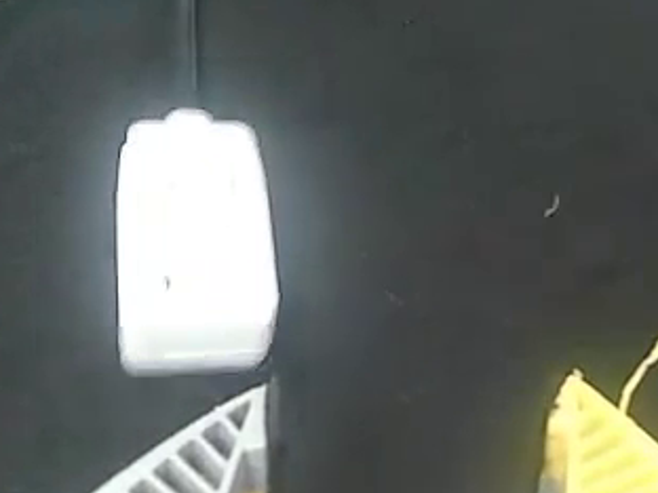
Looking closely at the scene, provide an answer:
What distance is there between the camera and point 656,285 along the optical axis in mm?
250

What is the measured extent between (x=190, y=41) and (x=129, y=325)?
9.7cm

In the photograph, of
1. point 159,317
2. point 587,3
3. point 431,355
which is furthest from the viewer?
point 587,3

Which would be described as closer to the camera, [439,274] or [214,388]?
[214,388]

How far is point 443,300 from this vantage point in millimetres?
234

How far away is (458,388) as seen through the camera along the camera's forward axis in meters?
0.220

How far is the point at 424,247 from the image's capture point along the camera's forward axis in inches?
9.52

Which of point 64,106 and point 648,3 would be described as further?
point 648,3

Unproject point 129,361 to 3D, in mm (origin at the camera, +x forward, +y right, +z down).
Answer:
(192, -39, 23)

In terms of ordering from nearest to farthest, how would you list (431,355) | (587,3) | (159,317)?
(159,317)
(431,355)
(587,3)

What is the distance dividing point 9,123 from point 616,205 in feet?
0.521

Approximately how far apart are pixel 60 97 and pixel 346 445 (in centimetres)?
11.0

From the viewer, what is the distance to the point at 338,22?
0.278 metres

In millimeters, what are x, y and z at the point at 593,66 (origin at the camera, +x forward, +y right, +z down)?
(290, 80, -55)

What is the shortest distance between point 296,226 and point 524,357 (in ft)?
0.209

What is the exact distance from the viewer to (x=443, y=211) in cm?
25.0

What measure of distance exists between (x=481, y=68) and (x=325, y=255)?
86 mm

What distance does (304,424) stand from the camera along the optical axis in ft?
0.671

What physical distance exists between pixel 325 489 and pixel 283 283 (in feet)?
0.165

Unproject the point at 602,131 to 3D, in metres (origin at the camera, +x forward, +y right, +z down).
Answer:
(0.277, 0.080, -0.034)

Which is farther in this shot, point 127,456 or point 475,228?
point 475,228

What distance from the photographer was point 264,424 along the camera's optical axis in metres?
0.114

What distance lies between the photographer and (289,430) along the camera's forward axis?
0.666 feet
